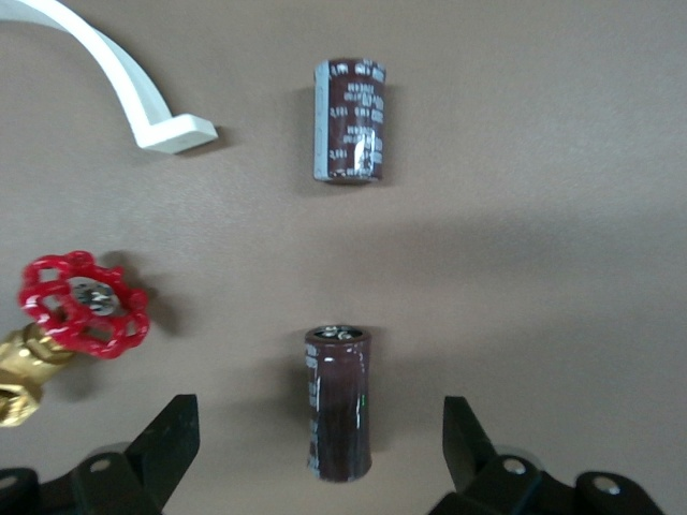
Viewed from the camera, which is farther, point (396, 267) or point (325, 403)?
point (396, 267)

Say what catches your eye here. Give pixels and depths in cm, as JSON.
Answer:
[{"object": "red-handled valve", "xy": [85, 304], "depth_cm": 16.1}]

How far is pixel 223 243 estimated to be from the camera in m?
0.196

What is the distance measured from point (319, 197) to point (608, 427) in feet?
0.590

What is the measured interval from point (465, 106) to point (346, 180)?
0.068 m

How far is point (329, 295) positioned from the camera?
0.649 feet

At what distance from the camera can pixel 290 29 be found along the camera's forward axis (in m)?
0.188

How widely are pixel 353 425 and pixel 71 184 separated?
0.170 m

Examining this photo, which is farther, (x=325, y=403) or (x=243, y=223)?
(x=243, y=223)

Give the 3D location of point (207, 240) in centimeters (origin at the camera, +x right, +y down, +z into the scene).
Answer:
(-6.6, -1.0, 19.6)

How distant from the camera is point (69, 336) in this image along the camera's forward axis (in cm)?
15.2

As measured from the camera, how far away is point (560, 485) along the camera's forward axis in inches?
4.13

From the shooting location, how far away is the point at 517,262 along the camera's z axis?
0.196 meters

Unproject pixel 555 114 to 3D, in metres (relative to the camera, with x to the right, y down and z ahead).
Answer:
(0.096, -0.068, 0.190)

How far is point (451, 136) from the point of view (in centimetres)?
19.2

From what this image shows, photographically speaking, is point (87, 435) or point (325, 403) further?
point (87, 435)

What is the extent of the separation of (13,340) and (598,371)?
26.5 centimetres

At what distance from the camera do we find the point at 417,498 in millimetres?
206
